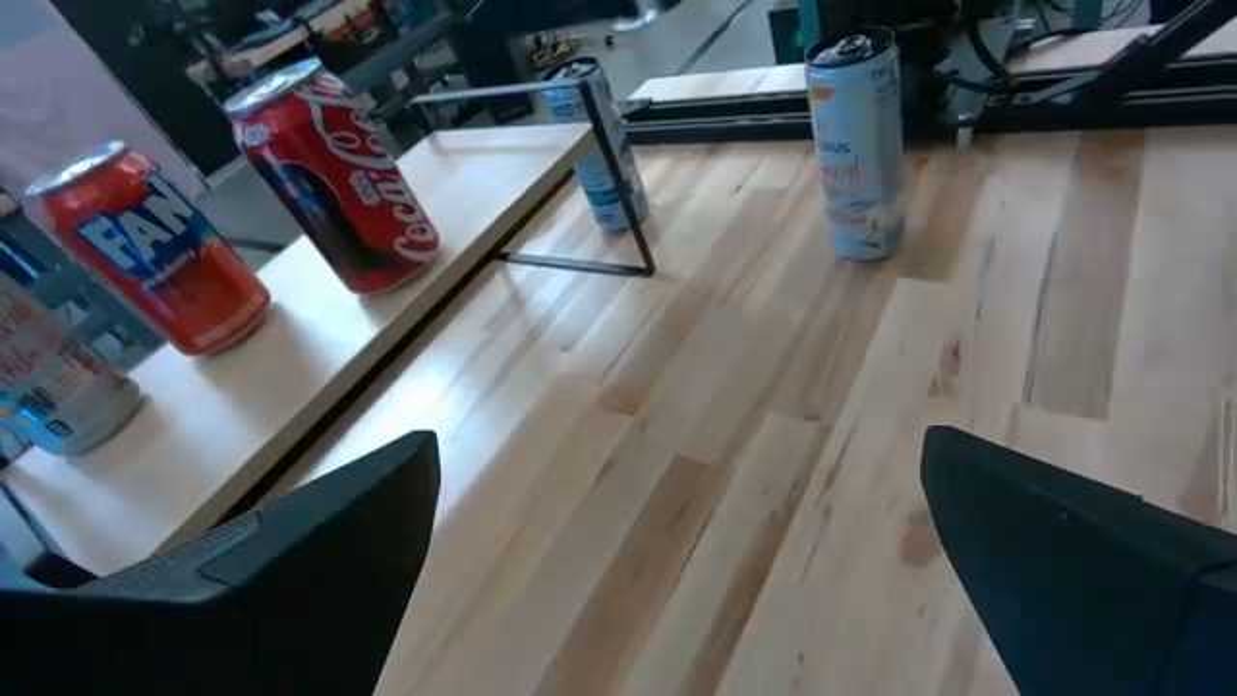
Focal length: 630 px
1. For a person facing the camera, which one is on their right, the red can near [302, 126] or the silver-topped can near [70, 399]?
the silver-topped can
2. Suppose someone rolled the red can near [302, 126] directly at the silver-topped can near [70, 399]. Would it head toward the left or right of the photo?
left
